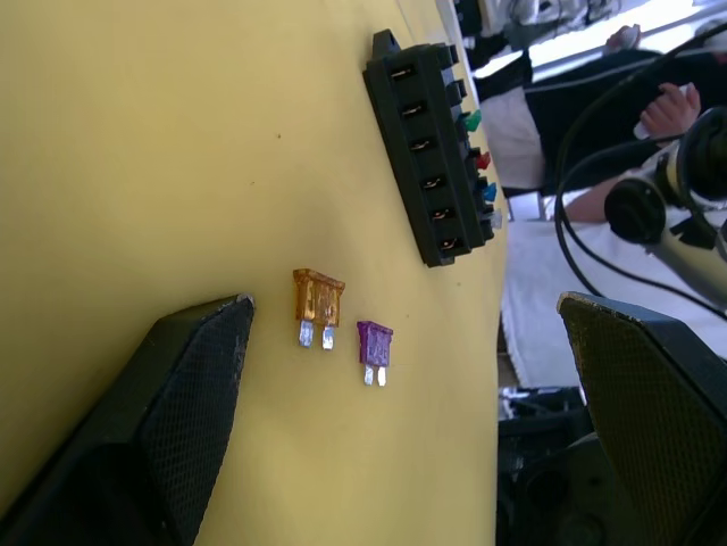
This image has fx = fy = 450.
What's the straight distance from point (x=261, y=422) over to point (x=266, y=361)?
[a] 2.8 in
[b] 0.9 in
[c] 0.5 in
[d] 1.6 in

[c]

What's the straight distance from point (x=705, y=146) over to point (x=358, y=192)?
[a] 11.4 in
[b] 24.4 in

[a]

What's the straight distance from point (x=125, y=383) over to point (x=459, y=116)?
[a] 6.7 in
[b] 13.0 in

[a]

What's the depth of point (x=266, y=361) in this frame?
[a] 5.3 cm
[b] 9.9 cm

[b]

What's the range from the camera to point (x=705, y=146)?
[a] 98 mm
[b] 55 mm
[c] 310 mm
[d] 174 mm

[c]

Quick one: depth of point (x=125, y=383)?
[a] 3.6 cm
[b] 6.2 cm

[b]

